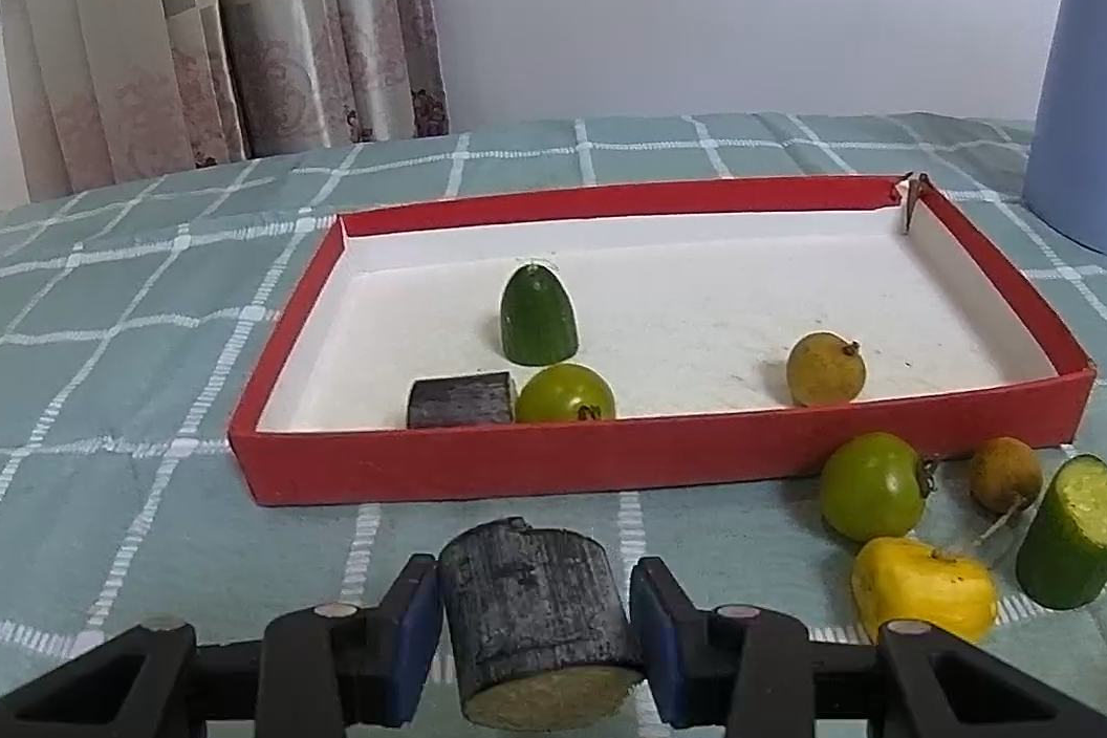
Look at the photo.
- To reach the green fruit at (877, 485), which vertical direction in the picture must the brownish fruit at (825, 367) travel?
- down
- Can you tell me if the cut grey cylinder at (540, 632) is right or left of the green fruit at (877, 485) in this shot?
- left
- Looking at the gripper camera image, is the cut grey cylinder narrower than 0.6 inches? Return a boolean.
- false
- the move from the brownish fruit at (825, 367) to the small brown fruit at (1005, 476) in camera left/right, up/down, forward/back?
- right: 1.9 inches; down: 1.4 inches; back: 2.0 inches
